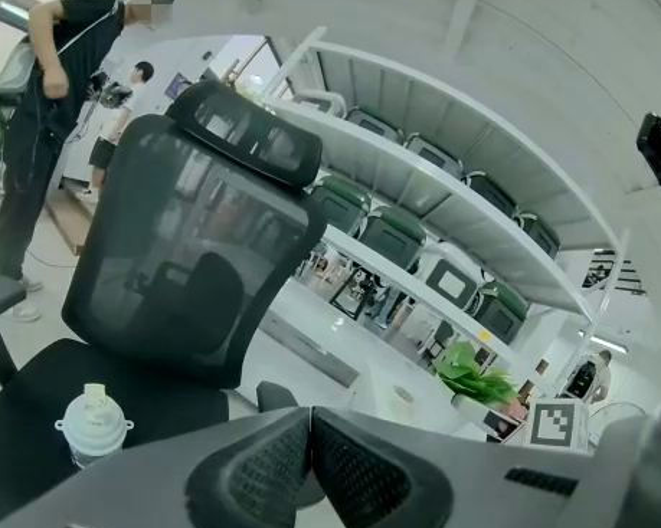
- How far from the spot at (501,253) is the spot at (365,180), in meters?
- 0.922 m.
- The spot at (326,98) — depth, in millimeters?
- 1065 mm.
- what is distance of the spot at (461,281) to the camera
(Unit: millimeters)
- 964 mm.
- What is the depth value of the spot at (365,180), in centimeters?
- 140.3 cm.
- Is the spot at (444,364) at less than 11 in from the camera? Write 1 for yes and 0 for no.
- 0
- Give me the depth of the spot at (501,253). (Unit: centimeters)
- 107.7 cm.
